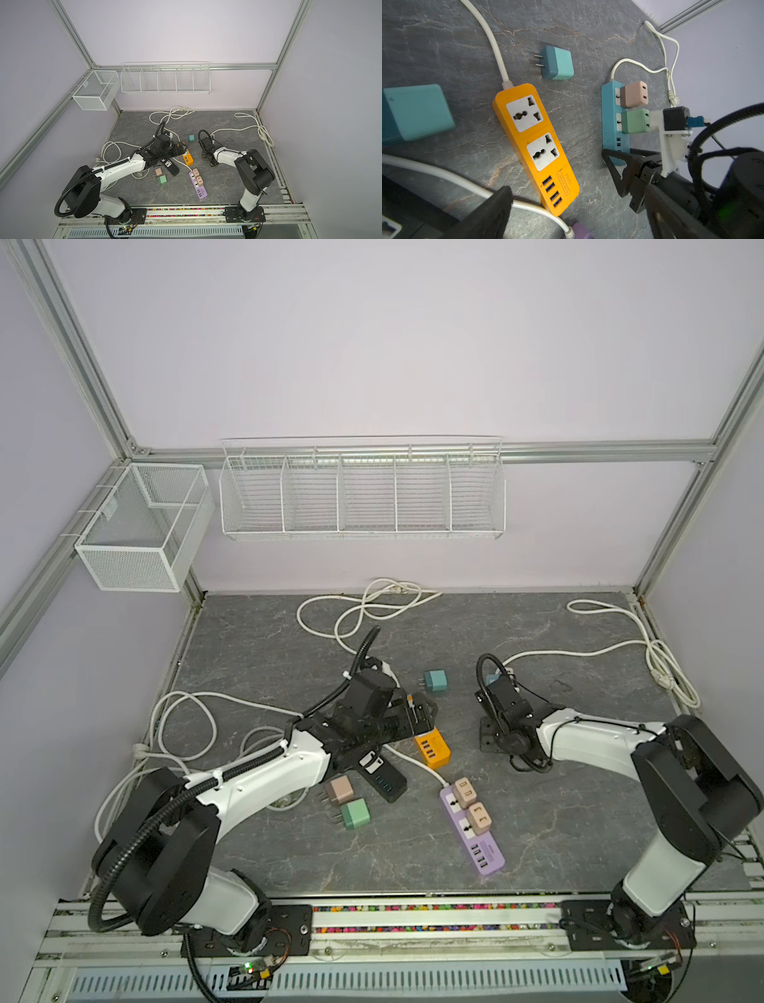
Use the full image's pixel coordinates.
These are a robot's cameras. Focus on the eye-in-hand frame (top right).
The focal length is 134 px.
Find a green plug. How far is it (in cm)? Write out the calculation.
Position in the image: (635, 121)
Opposite edges: (634, 110), (637, 133)
Size in pixels = √((637 - 634)² + (133 - 110)²) = 23 px
Real size ≈ 4.1 cm
Depth = focal length · real size / size in pixels = 134 · 4.1 / 23 = 23.9 cm
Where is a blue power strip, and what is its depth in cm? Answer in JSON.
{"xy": [608, 123], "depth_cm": 26.8}
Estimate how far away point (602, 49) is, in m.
0.314
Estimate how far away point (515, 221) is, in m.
0.168
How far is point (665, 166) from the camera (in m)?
0.190
